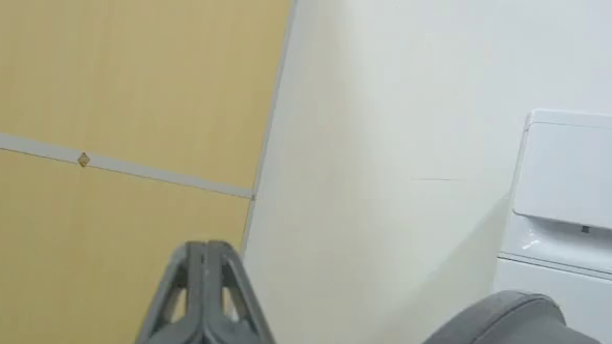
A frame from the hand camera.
Between point (374, 343) and point (85, 176), the more distant from the lens is point (374, 343).
Comparing how far point (1, 244) and point (215, 79) are from the camera, the nearer is point (1, 244).
Measured in 3D, the distance from point (429, 236) to point (85, 176) is 61.2 centimetres.
Taking point (71, 16) as the reference, point (429, 236) is farther away by 34.2 centimetres.
In the real scene, point (603, 40) and point (1, 244) are separated by 93.5 centimetres, point to point.
Point (603, 40) sits 88.7 centimetres from the camera.
